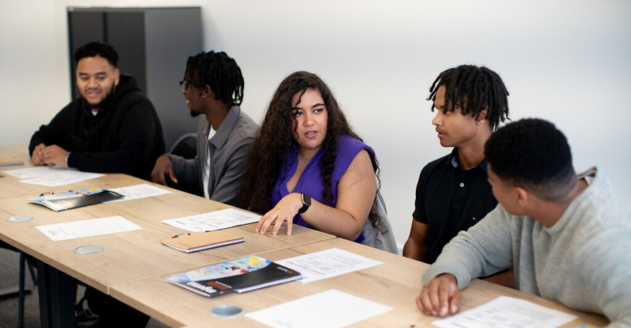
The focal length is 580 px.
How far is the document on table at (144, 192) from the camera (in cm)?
261.9
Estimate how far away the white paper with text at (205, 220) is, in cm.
212.3
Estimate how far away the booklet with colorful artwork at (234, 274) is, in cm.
148.3
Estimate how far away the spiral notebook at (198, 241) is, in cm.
182.0
